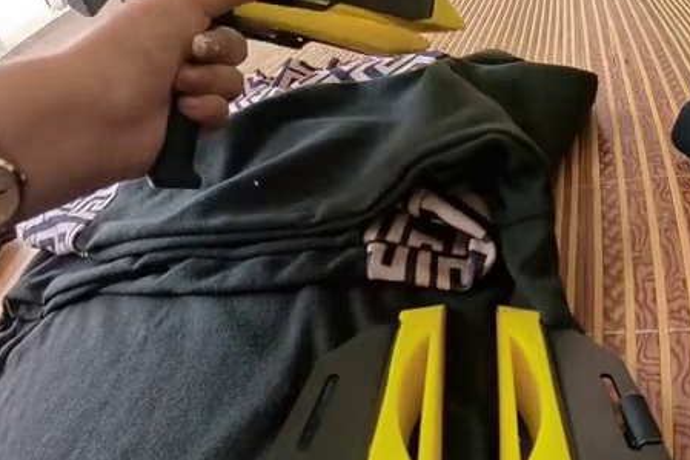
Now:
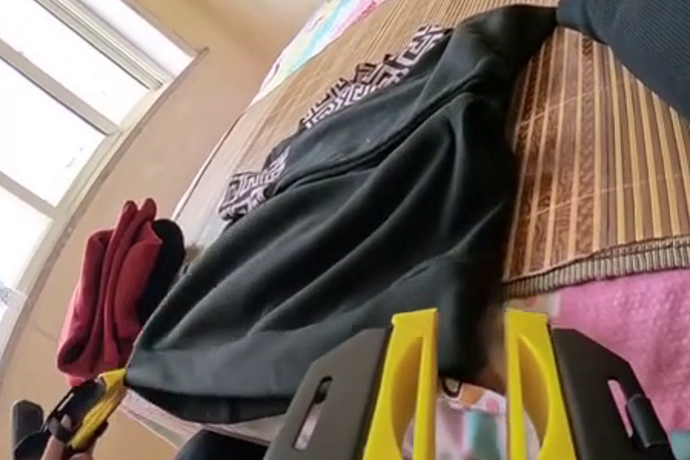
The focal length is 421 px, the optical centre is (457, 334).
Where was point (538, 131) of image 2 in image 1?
[652, 367]
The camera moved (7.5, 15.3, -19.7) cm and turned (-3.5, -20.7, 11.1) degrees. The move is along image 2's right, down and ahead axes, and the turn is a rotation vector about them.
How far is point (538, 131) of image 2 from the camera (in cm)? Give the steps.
Same point in image 1: (652, 367)
Lens distortion: too large to triangulate
Depth ≈ 33.1 cm
